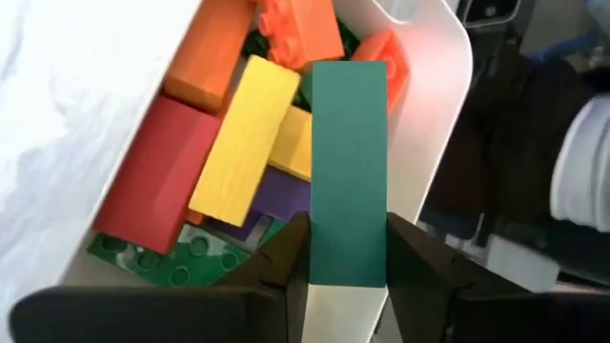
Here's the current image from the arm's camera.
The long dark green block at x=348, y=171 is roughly 0.9 inches across.
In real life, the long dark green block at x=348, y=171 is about 2.8 inches long.
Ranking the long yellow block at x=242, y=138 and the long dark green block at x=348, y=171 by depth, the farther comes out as the long yellow block.
